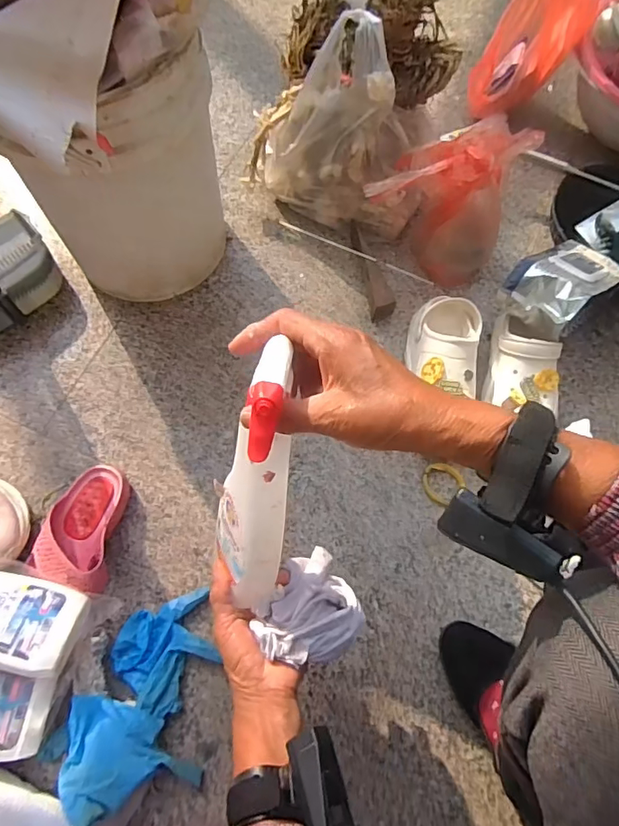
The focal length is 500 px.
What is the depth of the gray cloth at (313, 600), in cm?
49.3
